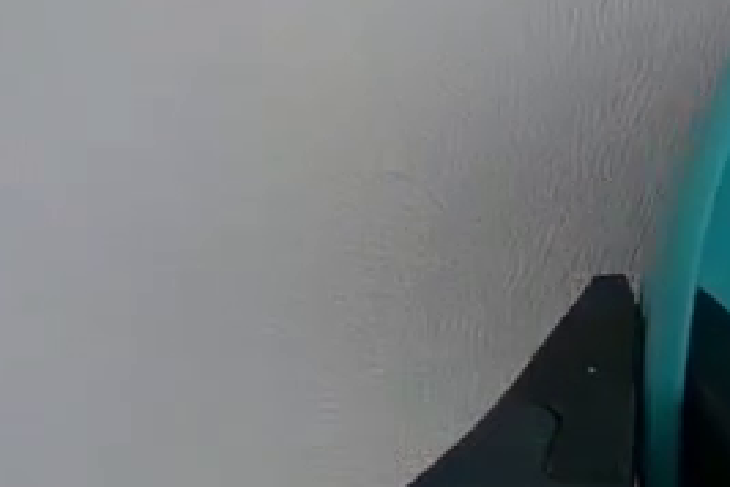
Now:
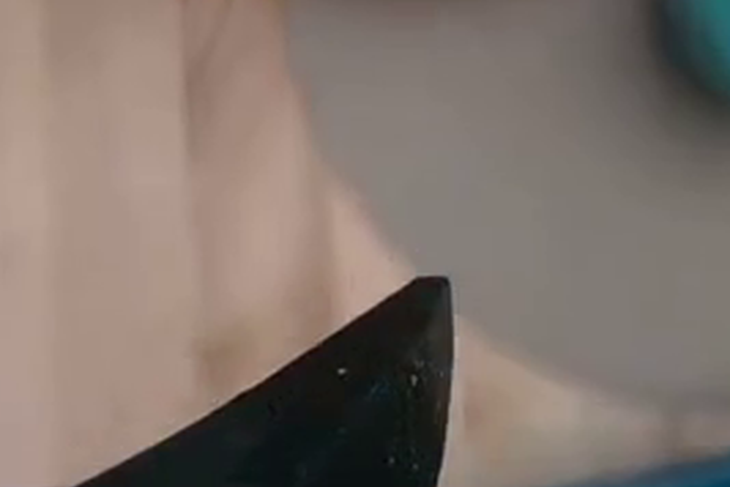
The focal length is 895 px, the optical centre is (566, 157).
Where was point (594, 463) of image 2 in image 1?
out of view
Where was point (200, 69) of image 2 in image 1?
out of view
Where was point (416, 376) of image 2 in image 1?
on the gripper
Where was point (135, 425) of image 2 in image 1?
out of view
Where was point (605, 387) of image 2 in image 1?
out of view
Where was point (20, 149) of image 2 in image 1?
out of view
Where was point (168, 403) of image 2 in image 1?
out of view
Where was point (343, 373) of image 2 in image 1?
on the gripper
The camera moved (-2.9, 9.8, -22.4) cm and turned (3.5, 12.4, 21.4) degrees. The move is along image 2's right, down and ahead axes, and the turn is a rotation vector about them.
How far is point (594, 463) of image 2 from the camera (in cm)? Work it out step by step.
In image 1: out of view, so can't triangulate
Depth by eye ≈ 35.3 cm
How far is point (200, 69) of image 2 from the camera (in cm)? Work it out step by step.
In image 1: out of view, so can't triangulate
Depth by eye ≈ 33.0 cm
